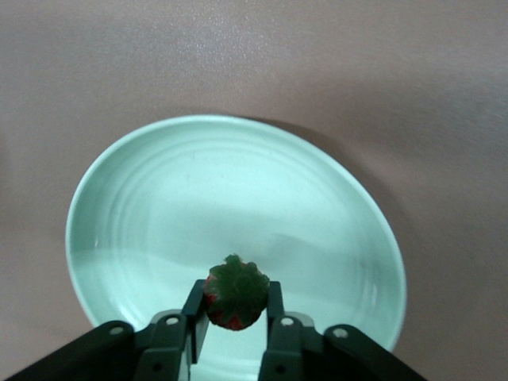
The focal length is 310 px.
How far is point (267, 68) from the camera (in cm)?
15.8
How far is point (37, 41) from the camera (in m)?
0.176
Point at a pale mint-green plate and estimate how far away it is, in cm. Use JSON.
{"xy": [191, 190], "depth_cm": 18.2}
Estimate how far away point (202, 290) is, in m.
0.147
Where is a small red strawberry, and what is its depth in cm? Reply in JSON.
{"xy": [236, 287], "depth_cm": 13.9}
